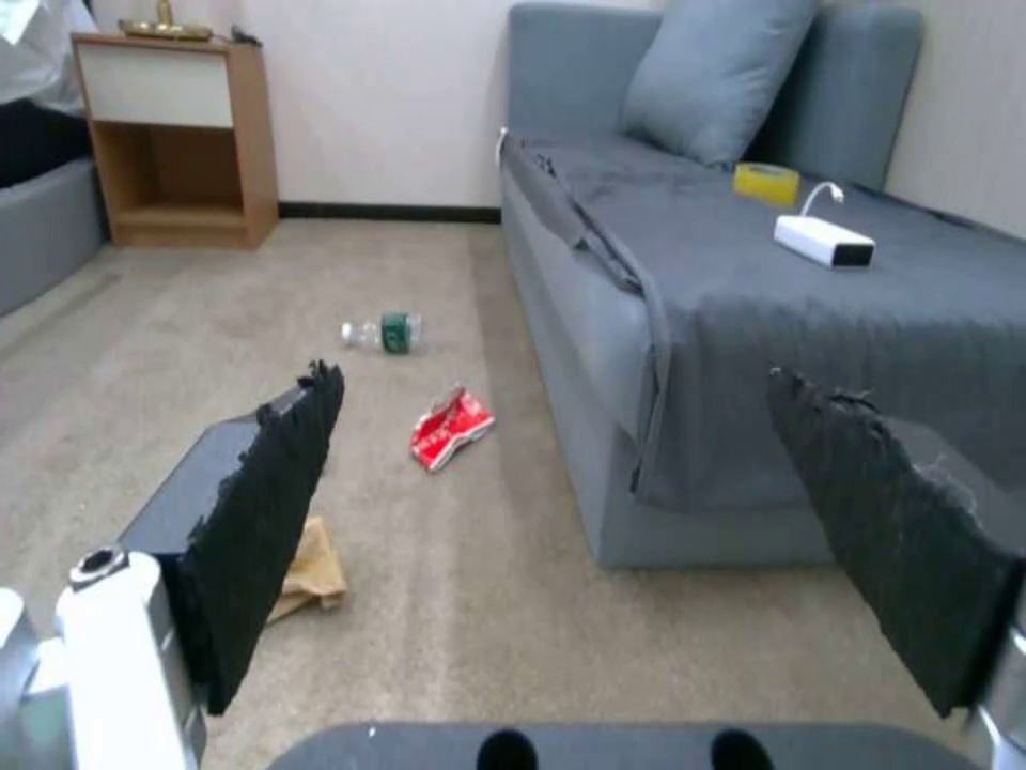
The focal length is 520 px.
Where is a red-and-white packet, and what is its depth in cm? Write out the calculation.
Position in the image: (457, 420)
Opposite edges: (417, 460), (478, 400)
Apparent span = √((478 - 417)² + (460 - 400)²) = 86 px
Real span ≈ 15.7 cm
Distance = focal length × real span / apparent span = 520 × 15.7 / 86 = 94.9 cm
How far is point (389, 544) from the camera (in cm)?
73.5
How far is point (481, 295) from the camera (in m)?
1.47
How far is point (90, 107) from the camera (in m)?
1.45
